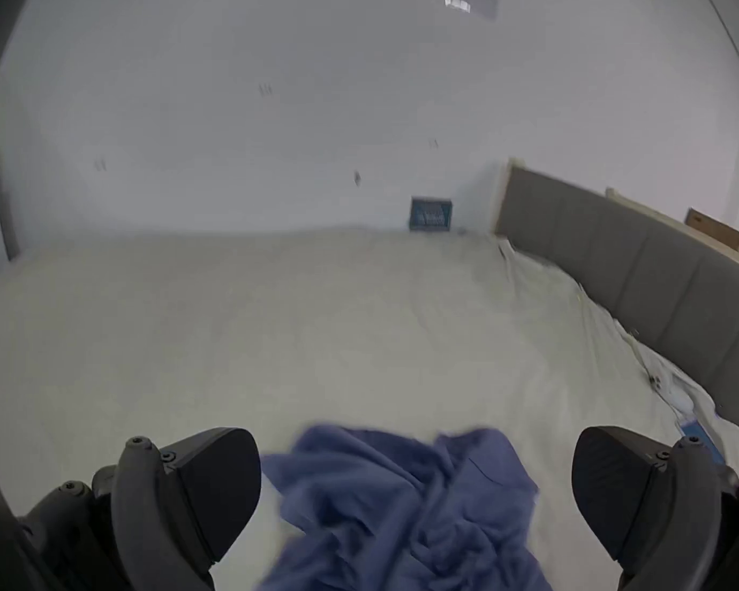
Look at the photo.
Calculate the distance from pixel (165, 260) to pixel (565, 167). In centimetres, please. 168.0
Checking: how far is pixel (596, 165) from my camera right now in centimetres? 121.5
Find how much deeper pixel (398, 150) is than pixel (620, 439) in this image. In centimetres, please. 95.9
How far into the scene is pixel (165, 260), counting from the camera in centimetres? 74.0
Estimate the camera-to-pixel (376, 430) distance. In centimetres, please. 38.0
